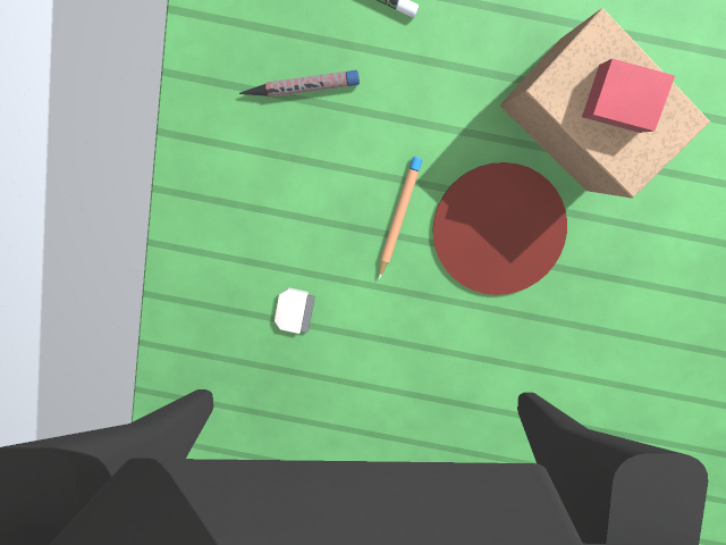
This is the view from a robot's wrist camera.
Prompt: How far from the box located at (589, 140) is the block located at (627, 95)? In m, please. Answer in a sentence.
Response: Measured in 3D, the distance from the block located at (627, 95) to the box located at (589, 140) is 0.032 m.

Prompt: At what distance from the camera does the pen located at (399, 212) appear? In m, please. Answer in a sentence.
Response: The photo places the pen located at (399, 212) at a depth of 0.378 m.

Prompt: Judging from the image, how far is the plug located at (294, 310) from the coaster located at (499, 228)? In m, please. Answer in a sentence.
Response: The coaster located at (499, 228) lies at a distance from the plug located at (294, 310) of about 0.175 m.

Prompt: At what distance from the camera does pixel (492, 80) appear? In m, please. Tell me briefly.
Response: The depth of pixel (492, 80) is 0.360 m.

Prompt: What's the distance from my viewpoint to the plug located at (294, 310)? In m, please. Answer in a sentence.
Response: In camera coordinates, the plug located at (294, 310) has a depth of 0.400 m.

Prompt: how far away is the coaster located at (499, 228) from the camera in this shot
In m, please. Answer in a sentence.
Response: The z-distance from the camera to the coaster located at (499, 228) is 0.379 m.

